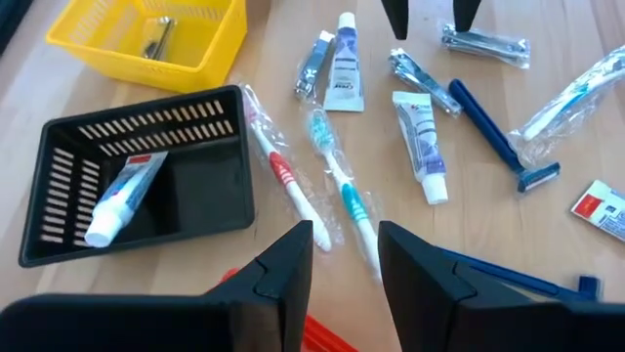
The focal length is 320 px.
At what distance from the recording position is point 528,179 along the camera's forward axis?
245 millimetres

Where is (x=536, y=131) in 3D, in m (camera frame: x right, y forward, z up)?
(0.190, 0.269, 0.041)

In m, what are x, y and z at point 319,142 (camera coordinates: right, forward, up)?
(0.004, 0.264, 0.031)

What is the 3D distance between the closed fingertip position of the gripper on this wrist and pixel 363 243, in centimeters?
14.2

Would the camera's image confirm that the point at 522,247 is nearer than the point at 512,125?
Yes

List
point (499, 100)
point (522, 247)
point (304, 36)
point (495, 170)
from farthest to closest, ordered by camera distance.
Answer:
point (304, 36), point (499, 100), point (495, 170), point (522, 247)

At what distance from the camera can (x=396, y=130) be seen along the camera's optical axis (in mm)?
279

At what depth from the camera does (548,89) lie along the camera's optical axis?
0.284 m

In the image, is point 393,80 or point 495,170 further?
point 393,80

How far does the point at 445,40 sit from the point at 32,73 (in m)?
0.426

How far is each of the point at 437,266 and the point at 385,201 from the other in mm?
187

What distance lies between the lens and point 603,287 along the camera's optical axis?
0.222 meters

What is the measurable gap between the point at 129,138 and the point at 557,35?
40.9cm

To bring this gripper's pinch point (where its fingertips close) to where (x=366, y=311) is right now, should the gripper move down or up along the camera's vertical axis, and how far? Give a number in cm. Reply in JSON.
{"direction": "down", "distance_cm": 7.6}

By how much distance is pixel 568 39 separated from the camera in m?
0.303

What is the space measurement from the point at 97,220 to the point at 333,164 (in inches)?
6.85

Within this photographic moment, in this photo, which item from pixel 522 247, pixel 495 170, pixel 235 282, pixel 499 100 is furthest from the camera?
pixel 499 100

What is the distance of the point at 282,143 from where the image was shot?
0.282m

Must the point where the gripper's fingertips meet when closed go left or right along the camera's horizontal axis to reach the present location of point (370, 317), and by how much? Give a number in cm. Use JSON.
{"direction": "right", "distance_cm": 2.9}

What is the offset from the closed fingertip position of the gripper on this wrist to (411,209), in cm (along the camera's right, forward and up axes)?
(6.7, 14.3, -0.5)

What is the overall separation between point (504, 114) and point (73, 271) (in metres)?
0.386

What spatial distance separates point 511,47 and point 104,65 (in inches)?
14.96

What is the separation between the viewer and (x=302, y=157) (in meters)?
0.275

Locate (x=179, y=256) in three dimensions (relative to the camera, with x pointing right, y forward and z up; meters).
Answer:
(-0.109, 0.251, -0.062)

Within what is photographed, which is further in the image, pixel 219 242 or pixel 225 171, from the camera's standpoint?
pixel 225 171

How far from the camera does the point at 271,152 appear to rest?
0.270 metres

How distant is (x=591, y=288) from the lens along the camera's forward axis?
0.215 meters
